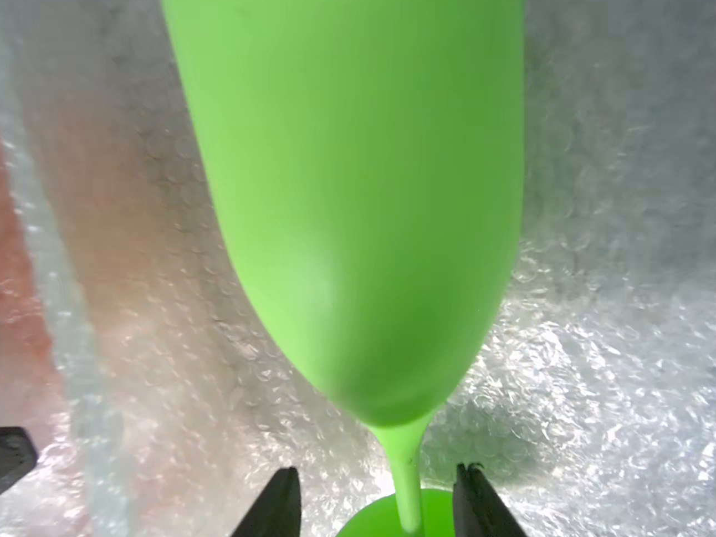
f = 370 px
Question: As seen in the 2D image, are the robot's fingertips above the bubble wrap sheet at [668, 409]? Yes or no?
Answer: No.

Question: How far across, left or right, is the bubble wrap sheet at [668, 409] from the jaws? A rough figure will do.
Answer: Probably 0.10 m right.

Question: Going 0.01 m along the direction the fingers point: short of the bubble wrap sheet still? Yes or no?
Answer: Yes.

